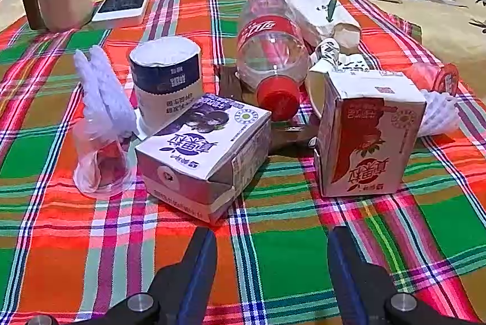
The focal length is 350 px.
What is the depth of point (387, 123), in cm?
18.4
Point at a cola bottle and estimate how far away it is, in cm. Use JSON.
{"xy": [271, 54], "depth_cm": 26.5}
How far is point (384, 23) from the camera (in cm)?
42.7
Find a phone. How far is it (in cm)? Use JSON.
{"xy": [124, 3], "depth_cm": 42.7}
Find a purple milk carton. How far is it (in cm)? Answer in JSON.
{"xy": [203, 156], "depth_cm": 18.0}
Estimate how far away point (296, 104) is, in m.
0.242
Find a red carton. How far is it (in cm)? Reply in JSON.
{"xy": [367, 134], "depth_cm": 18.7}
